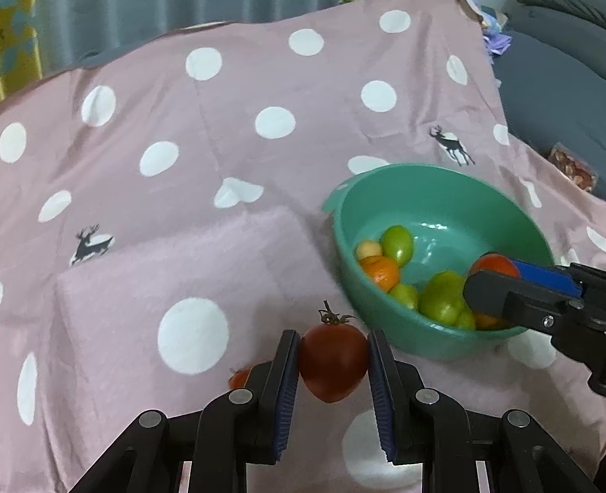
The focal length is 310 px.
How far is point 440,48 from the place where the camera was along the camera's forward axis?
1.548ft

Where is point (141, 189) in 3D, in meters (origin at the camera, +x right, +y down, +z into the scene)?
(-0.235, -0.083, 0.395)

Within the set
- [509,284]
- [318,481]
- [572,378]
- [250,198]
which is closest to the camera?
[509,284]

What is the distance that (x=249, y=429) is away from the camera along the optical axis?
0.226 ft

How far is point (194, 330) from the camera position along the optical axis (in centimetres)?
24.9

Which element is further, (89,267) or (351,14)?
(351,14)

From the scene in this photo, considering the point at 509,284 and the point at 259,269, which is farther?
the point at 259,269

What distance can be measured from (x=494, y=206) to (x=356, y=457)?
0.911 feet

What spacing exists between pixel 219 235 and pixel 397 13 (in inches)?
22.98

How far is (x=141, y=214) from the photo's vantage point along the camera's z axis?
35.7 centimetres

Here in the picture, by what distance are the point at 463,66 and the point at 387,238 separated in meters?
0.483

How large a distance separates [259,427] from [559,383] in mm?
295

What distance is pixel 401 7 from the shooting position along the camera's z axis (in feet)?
1.570

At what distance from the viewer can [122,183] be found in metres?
0.404

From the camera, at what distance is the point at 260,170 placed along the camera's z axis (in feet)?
1.366

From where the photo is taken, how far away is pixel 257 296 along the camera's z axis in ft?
0.866

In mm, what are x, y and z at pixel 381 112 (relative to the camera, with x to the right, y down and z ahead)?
(138, -246, 507)

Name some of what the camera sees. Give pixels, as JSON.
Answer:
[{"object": "small red fruit", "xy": [239, 376]}, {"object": "stem", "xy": [335, 318]}]
